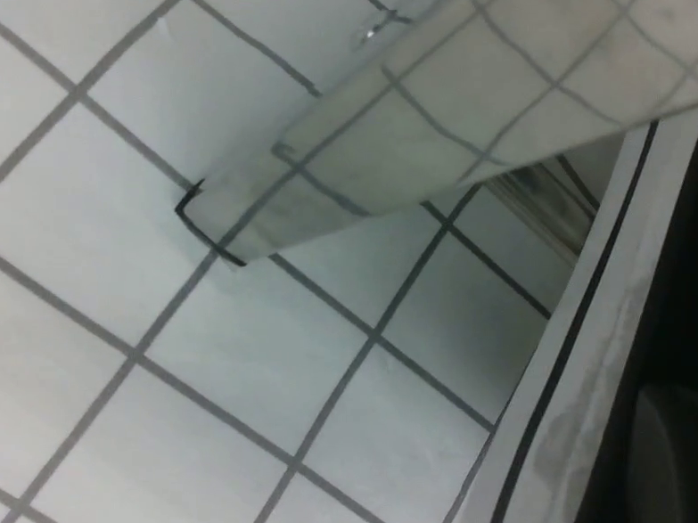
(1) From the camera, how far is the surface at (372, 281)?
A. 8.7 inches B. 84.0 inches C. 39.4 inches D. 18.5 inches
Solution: A
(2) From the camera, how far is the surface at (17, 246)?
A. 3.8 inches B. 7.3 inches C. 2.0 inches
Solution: B
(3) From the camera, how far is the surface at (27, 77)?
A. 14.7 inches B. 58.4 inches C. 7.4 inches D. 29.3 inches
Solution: C
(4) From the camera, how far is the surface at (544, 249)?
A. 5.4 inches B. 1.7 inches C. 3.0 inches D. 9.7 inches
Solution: D
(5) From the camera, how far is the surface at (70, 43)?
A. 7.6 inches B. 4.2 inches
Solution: A
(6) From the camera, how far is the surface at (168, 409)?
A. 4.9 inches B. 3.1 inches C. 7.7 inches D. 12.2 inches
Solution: C
